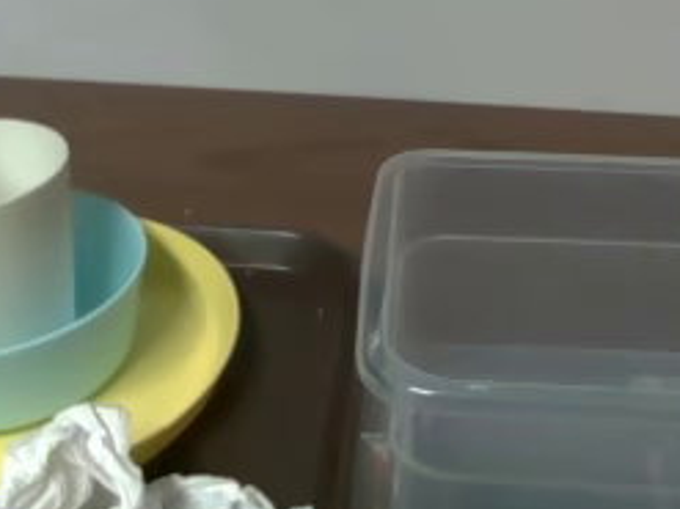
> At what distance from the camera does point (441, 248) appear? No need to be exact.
Depth: 33 centimetres.
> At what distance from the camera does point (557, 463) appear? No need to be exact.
Depth: 23 centimetres.
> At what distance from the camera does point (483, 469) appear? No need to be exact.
Depth: 23 centimetres.
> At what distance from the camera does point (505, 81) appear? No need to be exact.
Depth: 60 centimetres.
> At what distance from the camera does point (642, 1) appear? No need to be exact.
Depth: 55 centimetres.
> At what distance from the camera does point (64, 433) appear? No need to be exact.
Depth: 26 centimetres.
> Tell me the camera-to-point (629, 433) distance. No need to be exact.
It's about 22 centimetres away.
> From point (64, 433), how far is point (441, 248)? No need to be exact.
Roughly 15 centimetres in a straight line.
